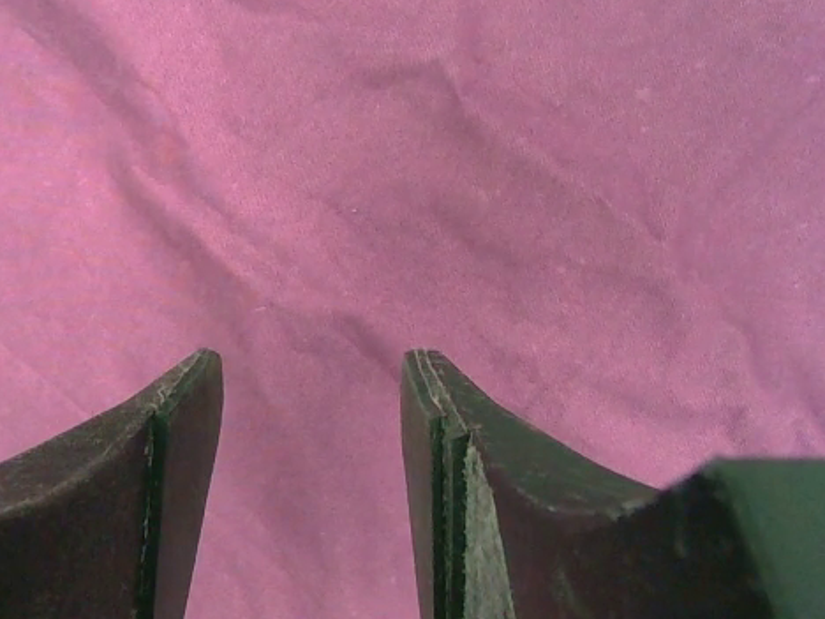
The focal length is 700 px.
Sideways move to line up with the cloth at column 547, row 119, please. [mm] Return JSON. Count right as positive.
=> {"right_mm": 68}
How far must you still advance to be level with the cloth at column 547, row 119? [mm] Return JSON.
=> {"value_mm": 83}
